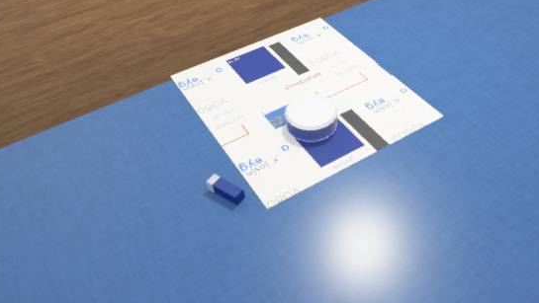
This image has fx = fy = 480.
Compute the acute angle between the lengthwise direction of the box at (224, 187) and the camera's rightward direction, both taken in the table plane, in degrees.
36°
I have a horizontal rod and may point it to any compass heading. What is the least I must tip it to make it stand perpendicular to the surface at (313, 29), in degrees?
90°
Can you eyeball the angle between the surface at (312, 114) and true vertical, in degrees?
90°
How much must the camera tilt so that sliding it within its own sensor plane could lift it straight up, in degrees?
47°
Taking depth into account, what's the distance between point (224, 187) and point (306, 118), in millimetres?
170 millimeters
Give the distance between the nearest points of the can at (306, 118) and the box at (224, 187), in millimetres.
136 millimeters
